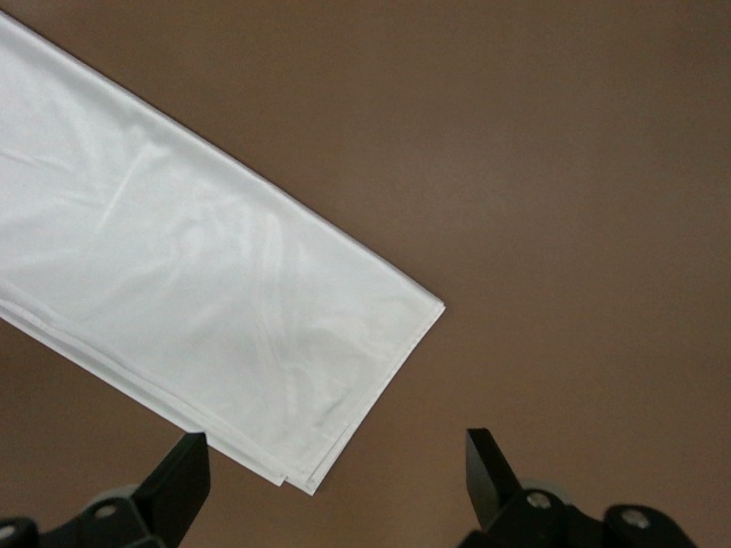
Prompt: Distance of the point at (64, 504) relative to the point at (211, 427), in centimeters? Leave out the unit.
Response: 25.3

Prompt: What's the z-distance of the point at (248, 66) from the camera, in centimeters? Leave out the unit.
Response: 57.2

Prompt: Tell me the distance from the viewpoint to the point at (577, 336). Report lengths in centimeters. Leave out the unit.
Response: 60.8

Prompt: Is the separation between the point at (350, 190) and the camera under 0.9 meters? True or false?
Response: true

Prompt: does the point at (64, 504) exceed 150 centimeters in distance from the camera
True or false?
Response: false

